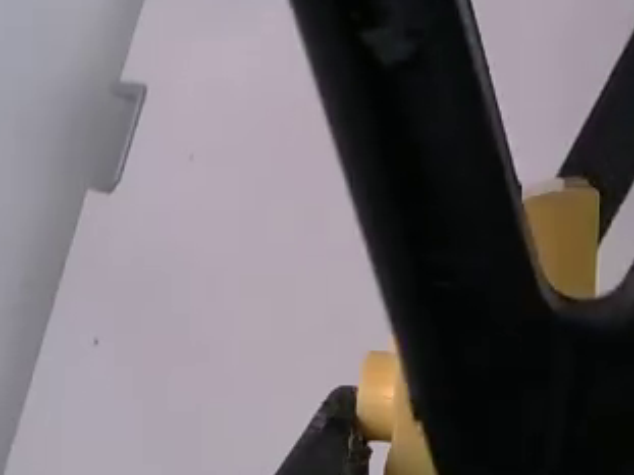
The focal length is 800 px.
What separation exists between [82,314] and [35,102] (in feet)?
0.415

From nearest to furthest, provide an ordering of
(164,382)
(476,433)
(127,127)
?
(476,433) < (164,382) < (127,127)

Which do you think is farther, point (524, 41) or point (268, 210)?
point (268, 210)

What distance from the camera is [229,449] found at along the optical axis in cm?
37.2

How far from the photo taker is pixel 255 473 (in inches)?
14.11

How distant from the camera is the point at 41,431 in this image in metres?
0.477

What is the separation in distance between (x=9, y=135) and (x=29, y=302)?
0.101 metres

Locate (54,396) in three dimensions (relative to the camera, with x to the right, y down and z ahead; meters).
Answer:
(-0.141, 0.085, 0.475)

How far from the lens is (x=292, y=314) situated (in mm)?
360

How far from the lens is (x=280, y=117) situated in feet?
1.276

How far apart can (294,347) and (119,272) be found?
0.142 metres

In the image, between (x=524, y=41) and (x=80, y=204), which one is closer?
(x=524, y=41)

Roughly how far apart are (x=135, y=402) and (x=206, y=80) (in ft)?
0.552

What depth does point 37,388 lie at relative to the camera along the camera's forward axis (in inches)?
19.21

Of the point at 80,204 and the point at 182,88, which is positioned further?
the point at 80,204

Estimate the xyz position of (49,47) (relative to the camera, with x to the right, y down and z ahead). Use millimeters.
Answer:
(-155, -112, 485)

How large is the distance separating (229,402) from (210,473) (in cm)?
3.2

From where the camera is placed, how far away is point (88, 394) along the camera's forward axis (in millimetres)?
454

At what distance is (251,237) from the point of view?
0.387 m

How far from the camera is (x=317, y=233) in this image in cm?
35.8

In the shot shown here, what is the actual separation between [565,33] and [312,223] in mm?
140

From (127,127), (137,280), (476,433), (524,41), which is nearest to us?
(476,433)

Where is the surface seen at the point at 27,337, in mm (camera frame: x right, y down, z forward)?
(-169, 57, 512)
